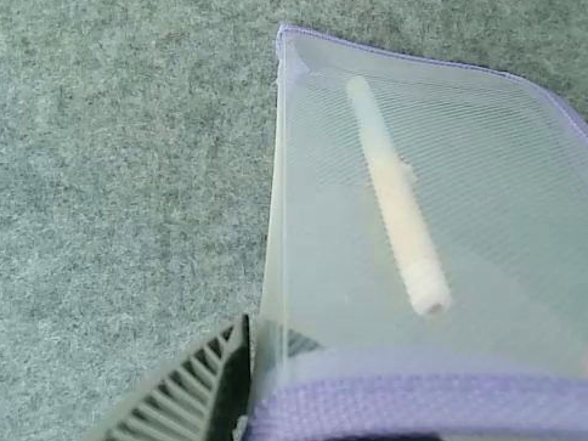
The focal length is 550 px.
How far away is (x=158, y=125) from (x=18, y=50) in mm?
78

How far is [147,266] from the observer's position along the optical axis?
0.27m

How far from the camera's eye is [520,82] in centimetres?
26.7

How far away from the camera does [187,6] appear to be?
27.3 centimetres

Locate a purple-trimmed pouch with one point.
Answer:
[516,232]

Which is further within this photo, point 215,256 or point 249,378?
point 215,256

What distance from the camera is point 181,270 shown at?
26.8 cm

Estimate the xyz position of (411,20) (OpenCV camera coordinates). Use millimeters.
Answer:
(56, -96, 269)

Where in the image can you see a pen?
(400,215)

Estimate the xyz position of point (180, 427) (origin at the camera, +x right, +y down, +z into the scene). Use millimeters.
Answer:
(-19, 35, 92)

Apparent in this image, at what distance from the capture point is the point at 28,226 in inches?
10.67

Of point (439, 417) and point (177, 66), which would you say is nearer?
point (439, 417)

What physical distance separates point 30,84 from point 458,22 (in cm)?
21.0

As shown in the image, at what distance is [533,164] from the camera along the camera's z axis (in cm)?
22.2

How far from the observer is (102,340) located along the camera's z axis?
268 millimetres

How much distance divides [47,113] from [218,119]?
0.08 metres

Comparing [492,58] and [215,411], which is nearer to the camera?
[215,411]

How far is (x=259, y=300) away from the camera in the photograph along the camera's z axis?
10.48 inches
